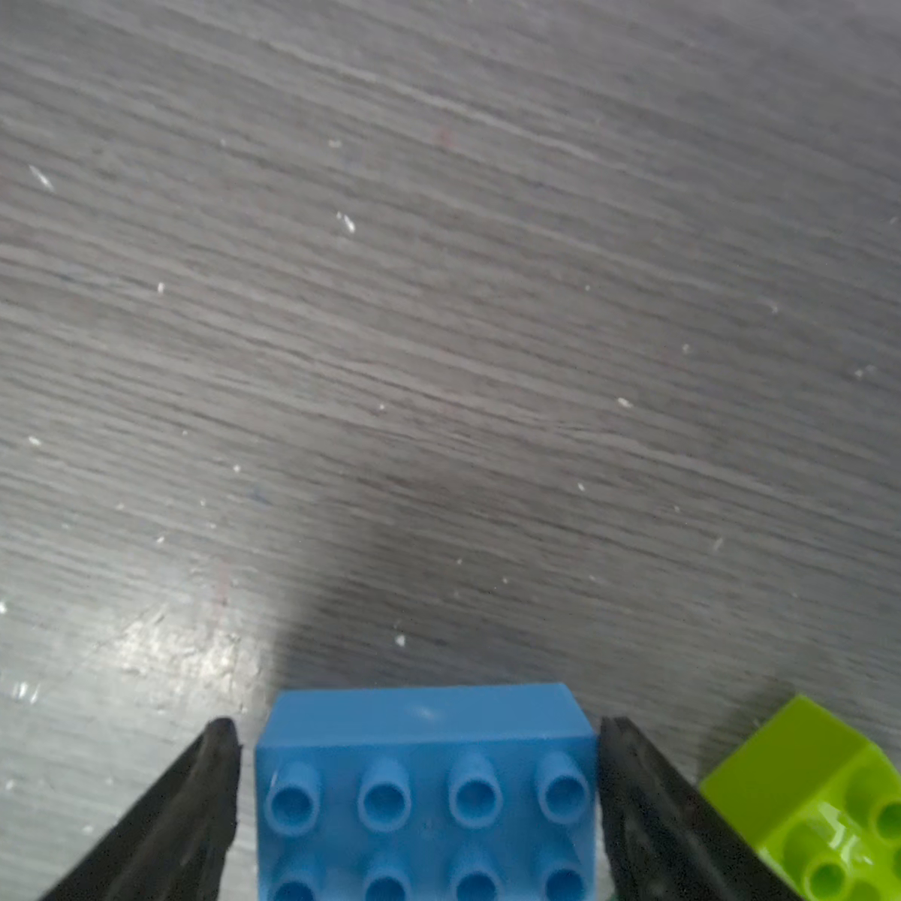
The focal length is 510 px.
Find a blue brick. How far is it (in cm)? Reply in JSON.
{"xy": [425, 793], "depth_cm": 8.3}
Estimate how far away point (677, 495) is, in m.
0.109
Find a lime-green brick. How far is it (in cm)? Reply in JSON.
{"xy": [811, 793], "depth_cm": 9.7}
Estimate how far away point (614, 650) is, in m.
0.110
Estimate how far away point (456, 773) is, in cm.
8.2
